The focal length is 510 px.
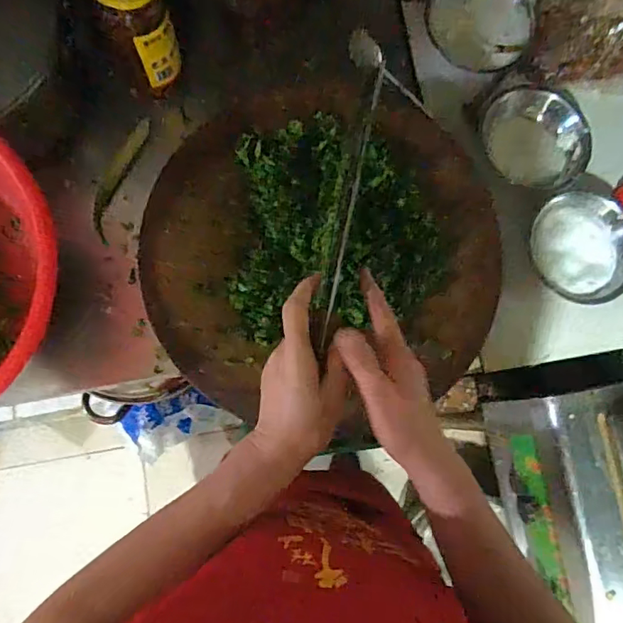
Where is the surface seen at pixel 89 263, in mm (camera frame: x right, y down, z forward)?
(-415, -89, 956)

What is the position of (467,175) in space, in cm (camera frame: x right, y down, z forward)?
(20.7, -17.9, 67.9)

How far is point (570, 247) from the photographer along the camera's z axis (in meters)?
0.745

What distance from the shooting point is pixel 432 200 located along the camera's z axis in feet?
2.140

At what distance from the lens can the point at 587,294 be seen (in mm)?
719

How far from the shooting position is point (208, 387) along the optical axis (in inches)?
24.78

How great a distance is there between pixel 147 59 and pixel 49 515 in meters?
1.300

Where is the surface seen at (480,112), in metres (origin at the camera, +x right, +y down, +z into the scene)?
(0.256, -0.299, 0.775)

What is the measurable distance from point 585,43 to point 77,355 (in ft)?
3.271

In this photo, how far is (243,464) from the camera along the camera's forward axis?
0.408m

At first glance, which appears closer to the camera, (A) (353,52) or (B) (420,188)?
(B) (420,188)

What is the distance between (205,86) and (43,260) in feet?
1.251

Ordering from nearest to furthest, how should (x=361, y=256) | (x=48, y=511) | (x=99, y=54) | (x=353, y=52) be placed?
(x=361, y=256) < (x=99, y=54) < (x=353, y=52) < (x=48, y=511)

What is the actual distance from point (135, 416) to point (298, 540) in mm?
835

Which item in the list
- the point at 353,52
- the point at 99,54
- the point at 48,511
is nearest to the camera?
the point at 99,54

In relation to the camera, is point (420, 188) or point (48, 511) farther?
point (48, 511)

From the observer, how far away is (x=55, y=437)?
4.366 ft

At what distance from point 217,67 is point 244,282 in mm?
354

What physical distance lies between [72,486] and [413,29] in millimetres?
1429

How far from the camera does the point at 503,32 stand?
0.783 meters

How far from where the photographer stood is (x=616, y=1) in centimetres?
70.9

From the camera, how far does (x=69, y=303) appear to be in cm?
95.1

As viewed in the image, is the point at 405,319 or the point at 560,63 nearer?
the point at 405,319
